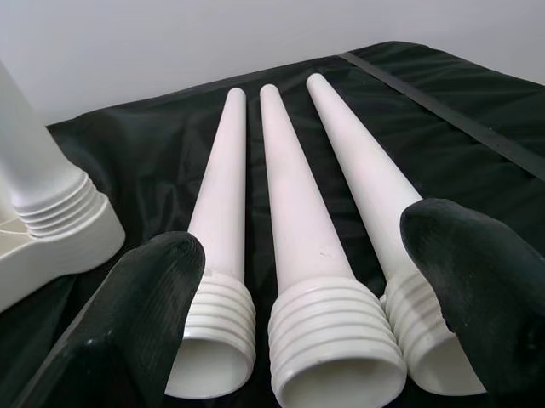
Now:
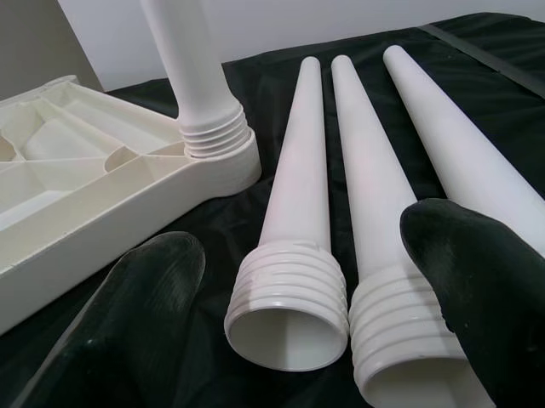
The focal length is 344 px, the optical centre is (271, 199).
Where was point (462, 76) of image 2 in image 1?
[375, 99]
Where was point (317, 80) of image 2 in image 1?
[242, 111]
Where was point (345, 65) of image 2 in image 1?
[272, 93]
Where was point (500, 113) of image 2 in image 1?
[405, 131]
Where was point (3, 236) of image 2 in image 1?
out of view
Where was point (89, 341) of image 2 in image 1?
on the gripper
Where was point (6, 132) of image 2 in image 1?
out of view
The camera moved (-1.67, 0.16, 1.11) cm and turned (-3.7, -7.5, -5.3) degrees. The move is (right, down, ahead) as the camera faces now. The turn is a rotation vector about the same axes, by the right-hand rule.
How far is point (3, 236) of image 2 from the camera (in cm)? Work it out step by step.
Match in image 1: out of view, so can't triangulate
Depth ~ 18.3 cm
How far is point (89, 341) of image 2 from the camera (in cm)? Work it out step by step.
Match in image 1: it moves with the camera, so can't triangulate
Depth ~ 5.6 cm
